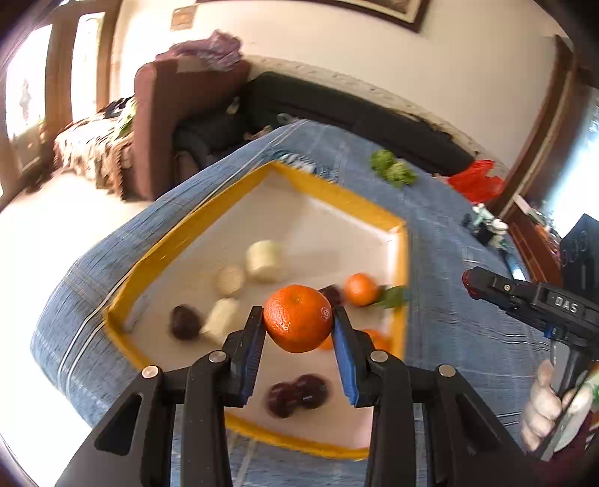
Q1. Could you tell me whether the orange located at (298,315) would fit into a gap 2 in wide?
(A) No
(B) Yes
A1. B

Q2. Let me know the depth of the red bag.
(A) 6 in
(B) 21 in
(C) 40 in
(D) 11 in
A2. C

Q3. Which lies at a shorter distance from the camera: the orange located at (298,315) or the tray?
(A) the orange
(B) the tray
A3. A

